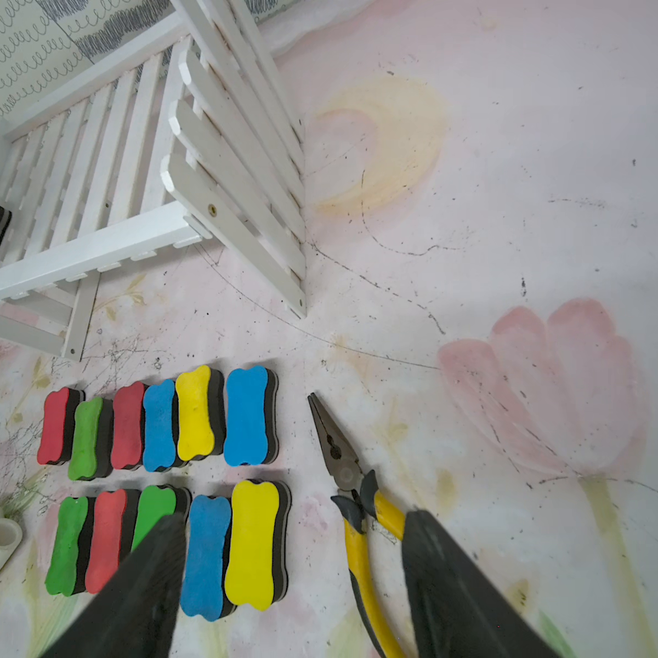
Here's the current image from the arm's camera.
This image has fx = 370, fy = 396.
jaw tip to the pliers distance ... 16 centimeters.
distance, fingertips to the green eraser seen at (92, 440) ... 32 centimeters.
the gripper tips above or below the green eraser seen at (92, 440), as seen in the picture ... Below.
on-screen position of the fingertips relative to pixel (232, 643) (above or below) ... Above.
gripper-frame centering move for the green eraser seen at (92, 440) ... Left: 19 centimeters, down: 16 centimeters.
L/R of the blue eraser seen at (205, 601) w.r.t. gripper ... Left.
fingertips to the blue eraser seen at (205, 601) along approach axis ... 8 centimeters.
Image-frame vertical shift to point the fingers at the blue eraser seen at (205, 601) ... Down.
